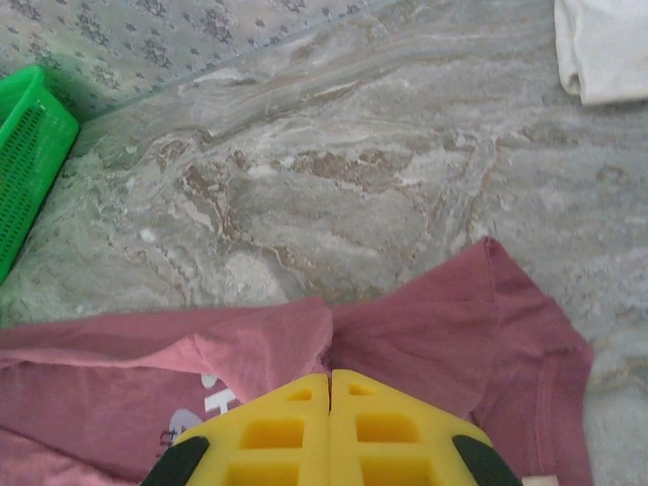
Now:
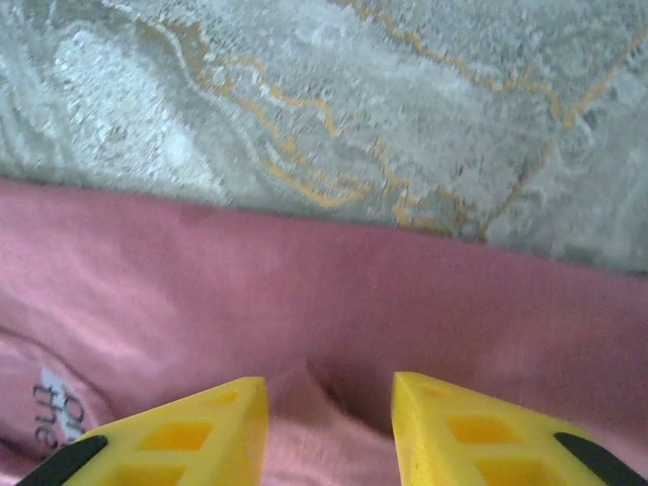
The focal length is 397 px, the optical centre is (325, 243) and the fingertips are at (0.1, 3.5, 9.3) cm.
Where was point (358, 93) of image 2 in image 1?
[342, 260]
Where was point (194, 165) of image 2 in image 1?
[278, 294]
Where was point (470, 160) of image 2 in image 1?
[379, 275]
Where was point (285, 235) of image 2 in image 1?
[310, 309]
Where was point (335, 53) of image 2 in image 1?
[334, 249]
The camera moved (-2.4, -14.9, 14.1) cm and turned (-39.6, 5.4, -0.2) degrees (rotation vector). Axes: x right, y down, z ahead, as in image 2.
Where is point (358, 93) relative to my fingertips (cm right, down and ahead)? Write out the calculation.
Match in image 1: (342, 260)
Lens distortion: small
Corrected for the turn = (342, 260) rotated by (39.6, -5.4, 0.2) degrees = (303, -58)
Parallax in y = -58 − 93 = -151 px
Pixels from centre = -58 − 243 = -301 px
Depth = (focal length × move down − pixels from centre × move ahead) / parallax = (397 × (-14.9) − (-301) × 14.1) / (-151) = (-5915.3 − (-4244.1)) / (-151) = -1671.2 / (-151) = 11.1 cm
Right of the camera = (x − centre x) × depth / focal length = (358 − 325) × 11.1 / 397 = 0.9 cm
Down from the camera = (y − centre y) × depth / focal length = (93 − 243) × 11.1 / 397 = -4.2 cm
Offset = (right, down, depth) − fingertips = (0.9, -4.2, 11.1) − (0.1, 3.5, 9.3) = (0.8, -7.7, 1.8) cm
Between the fingers? no
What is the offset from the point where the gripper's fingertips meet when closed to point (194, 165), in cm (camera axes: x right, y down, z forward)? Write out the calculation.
Match in image 1: (278, 294)
Lens distortion: small
Corrected for the turn = (278, 294) rotated by (39.6, -5.4, 0.2) degrees = (226, -10)
Parallax in y = -10 − 165 = -175 px
Pixels from centre = -10 − 243 = -253 px
Depth = (focal length × move down − pixels from centre × move ahead) / parallax = (397 × (-14.9) − (-253) × 14.1) / (-175) = (-5915.3 − (-3567.3)) / (-175) = -2348 / (-175) = 13.4 cm
Right of the camera = (x − centre x) × depth / focal length = (194 − 325) × 13.4 / 397 = -4.4 cm
Down from the camera = (y − centre y) × depth / focal length = (165 − 243) × 13.4 / 397 = -2.6 cm
Offset = (right, down, depth) − fingertips = (-4.4, -2.6, 13.4) − (0.1, 3.5, 9.3) = (-4.5, -6.1, 4.1) cm
Between the fingers? no
